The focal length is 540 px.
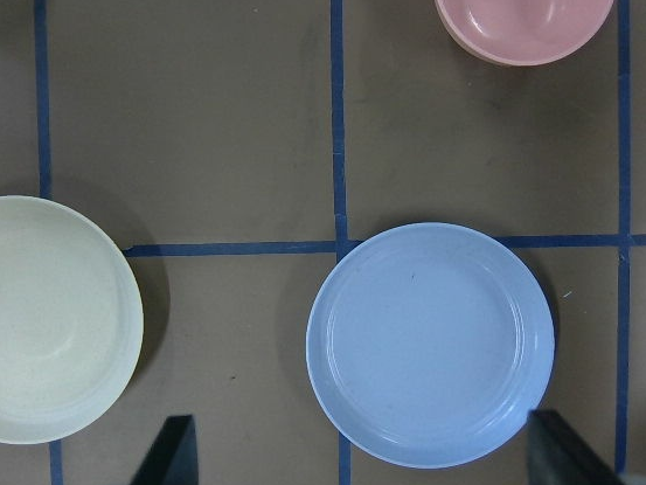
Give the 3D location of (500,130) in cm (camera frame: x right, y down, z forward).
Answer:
(14.8, -9.4, 45.2)

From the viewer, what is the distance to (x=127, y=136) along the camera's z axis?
0.45m

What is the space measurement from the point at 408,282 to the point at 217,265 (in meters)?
0.16

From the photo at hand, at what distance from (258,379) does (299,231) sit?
13.0cm

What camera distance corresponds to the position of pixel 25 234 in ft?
1.45

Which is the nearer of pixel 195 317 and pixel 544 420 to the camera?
pixel 544 420

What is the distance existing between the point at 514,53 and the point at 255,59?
0.21 meters

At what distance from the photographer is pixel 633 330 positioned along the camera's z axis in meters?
0.47

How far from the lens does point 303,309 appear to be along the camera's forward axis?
461 millimetres

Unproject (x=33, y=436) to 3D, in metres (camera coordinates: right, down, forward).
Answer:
(-0.235, 0.157, 0.441)

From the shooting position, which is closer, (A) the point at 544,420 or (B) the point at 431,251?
(A) the point at 544,420

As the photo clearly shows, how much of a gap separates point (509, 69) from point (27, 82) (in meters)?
0.40

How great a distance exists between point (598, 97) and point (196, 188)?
13.52 inches

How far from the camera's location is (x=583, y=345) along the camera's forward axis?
46.6 centimetres

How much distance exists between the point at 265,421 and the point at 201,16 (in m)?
0.34

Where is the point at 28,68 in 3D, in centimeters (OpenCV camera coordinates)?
(-24.4, -14.5, 44.4)

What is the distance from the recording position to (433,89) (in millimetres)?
449

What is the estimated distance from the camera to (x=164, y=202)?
45.2 cm

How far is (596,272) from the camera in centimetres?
46.1

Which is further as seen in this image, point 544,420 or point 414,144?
point 414,144

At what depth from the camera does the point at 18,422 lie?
0.45 meters
